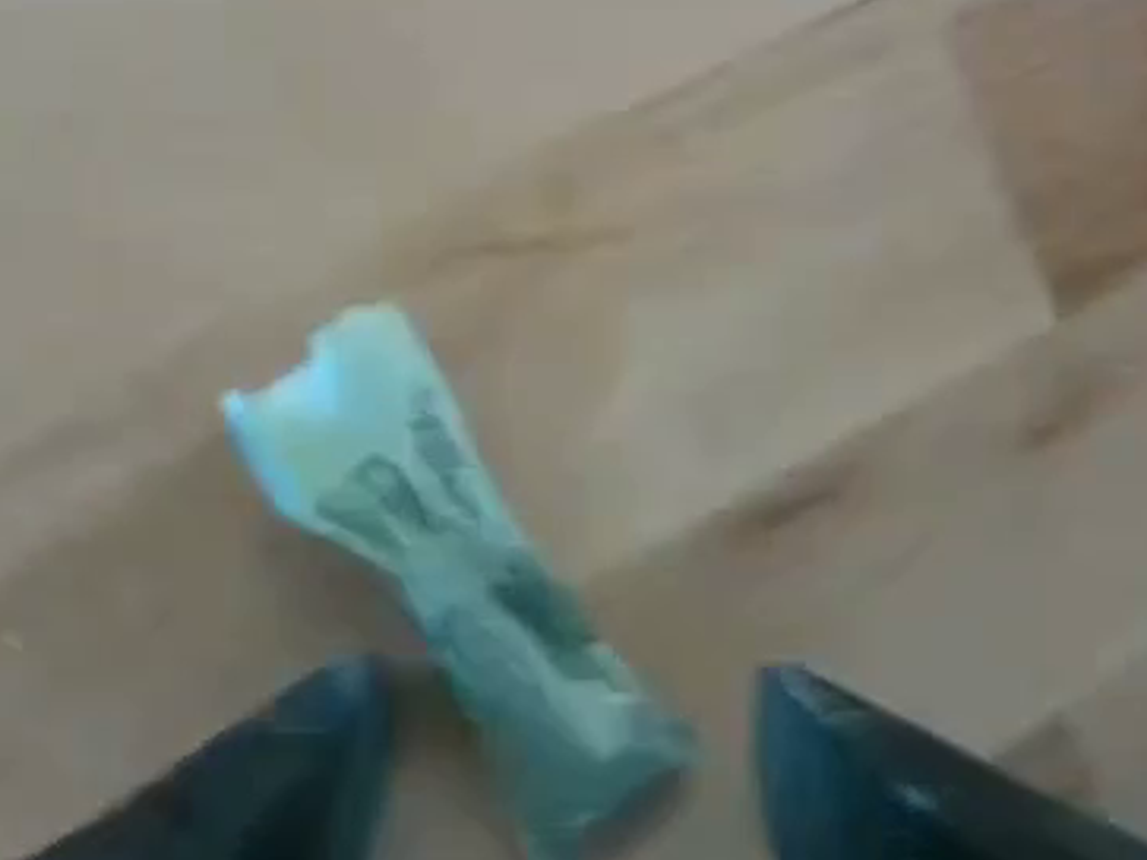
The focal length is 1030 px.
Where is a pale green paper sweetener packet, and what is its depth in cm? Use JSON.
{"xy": [355, 437], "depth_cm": 9.4}
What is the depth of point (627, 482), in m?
0.102
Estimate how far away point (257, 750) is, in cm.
8.2
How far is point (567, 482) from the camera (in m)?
0.101
